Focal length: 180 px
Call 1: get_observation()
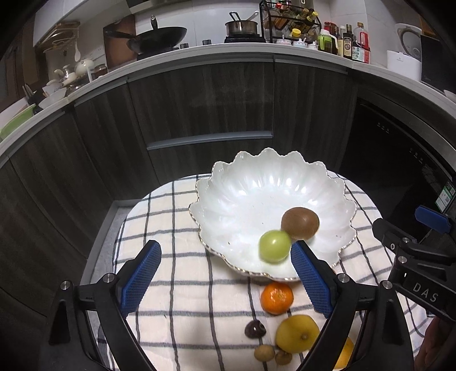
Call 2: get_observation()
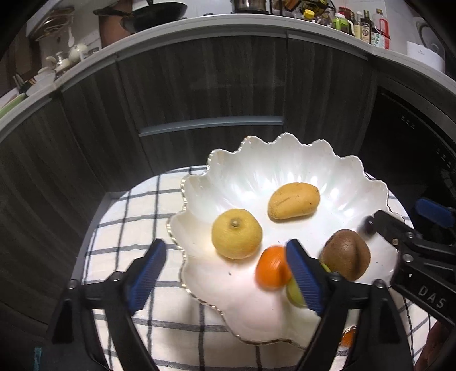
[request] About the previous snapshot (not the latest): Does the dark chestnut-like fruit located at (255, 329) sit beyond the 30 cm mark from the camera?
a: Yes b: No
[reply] b
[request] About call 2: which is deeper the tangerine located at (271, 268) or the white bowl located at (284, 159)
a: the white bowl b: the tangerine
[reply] a
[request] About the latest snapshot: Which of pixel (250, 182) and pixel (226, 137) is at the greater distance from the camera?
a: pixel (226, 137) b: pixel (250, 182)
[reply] a
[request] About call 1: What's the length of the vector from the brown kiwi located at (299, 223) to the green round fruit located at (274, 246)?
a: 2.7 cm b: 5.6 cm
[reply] b
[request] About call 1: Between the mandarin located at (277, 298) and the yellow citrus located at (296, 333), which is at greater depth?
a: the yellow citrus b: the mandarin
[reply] b
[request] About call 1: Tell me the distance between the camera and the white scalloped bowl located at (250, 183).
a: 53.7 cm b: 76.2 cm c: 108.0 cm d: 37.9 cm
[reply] d
